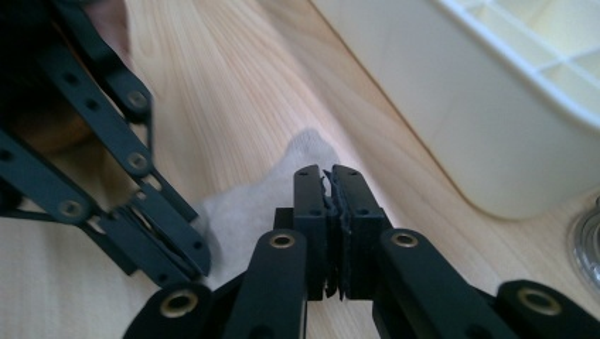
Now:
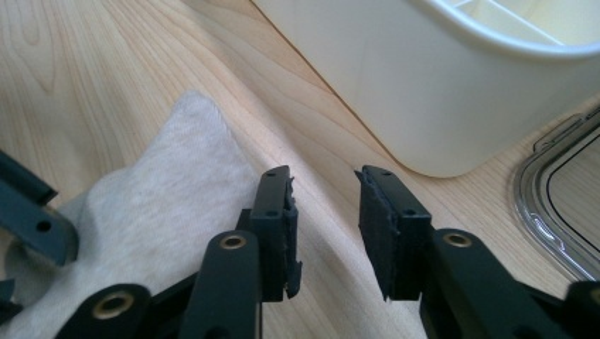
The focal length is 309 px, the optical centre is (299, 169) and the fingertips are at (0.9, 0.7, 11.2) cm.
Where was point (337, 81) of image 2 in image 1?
[415, 119]
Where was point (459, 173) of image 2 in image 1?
[523, 216]
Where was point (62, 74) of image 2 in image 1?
[172, 84]
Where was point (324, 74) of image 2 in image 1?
[402, 110]
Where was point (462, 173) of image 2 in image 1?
[526, 216]
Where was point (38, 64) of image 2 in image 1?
[153, 74]
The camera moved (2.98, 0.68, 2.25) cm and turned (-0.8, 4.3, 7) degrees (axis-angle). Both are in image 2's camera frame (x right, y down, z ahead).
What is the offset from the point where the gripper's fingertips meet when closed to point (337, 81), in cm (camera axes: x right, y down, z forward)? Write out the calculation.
Match in image 1: (415, 119)
Lens distortion: small
Corrected for the turn = (415, 119) rotated by (0.8, -4.3, -7) degrees = (383, 104)
Disparity in x = 383 − 337 = 46 px
Pixels from centre = 383 − 299 = 84 px
Depth = (focal length × move right − pixels from centre × move ahead) / disparity = (309 × 2.98 − 84 × 2.25) / 46 = (920.82 − 189) / 46 = 731.82 / 46 = 15.9 cm
Right of the camera = (x − centre x) × depth / focal length = (337 − 299) × 15.9 / 309 = 2.0 cm
Down from the camera = (y − centre y) × depth / focal length = (81 − 169) × 15.9 / 309 = -4.5 cm
Offset = (right, down, depth) − fingertips = (2.0, -4.5, 15.9) − (0.9, 0.7, 11.2) = (1.1, -5.2, 4.7) cm
If I closed now, would that point be between the fingertips? no
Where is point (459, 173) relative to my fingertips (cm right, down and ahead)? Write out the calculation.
Match in image 1: (523, 216)
Lens distortion: small
Corrected for the turn = (523, 216) rotated by (0.8, -4.3, -7) degrees = (493, 185)
Disparity in x = 493 − 459 = 34 px
Pixels from centre = 493 − 299 = 194 px
Depth = (focal length × move right − pixels from centre × move ahead) / disparity = (309 × 2.98 − 194 × 2.25) / 34 = (920.82 − 436.5) / 34 = 484.32 / 34 = 14.2 cm
Right of the camera = (x − centre x) × depth / focal length = (459 − 299) × 14.2 / 309 = 7.4 cm
Down from the camera = (y − centre y) × depth / focal length = (173 − 169) × 14.2 / 309 = 0.2 cm
Offset = (right, down, depth) − fingertips = (7.4, 0.2, 14.2) − (0.9, 0.7, 11.2) = (6.5, -0.5, 3.0) cm
If I closed now, would that point be between the fingertips? no
